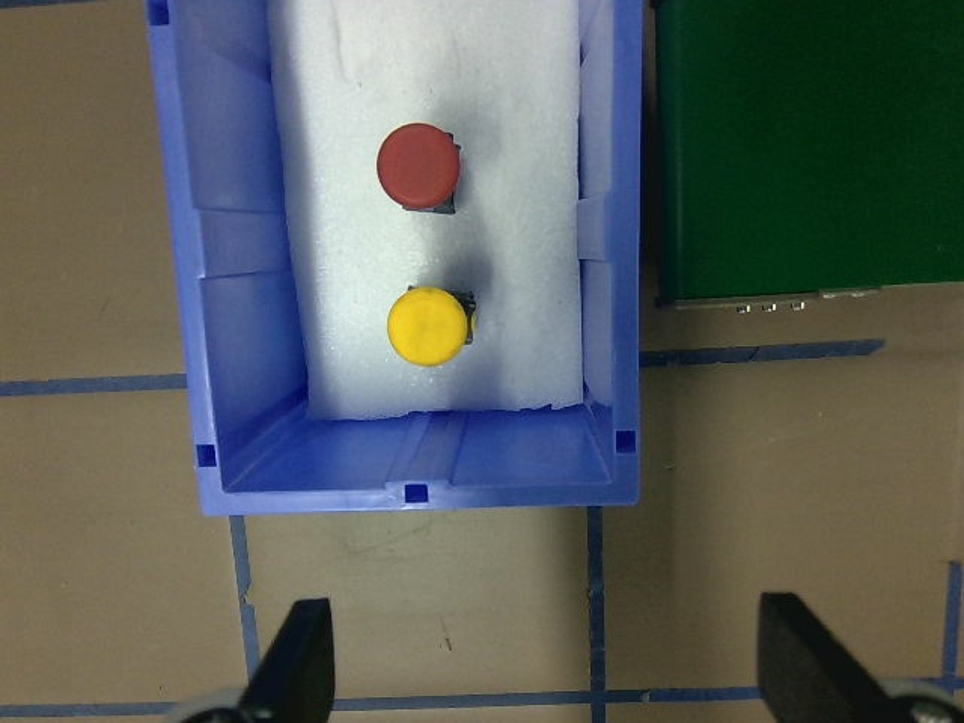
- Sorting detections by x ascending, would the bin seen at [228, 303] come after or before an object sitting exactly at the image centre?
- before
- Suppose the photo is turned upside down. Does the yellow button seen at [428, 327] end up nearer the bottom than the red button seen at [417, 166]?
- no
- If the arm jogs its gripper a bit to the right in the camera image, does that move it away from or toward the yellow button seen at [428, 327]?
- away from
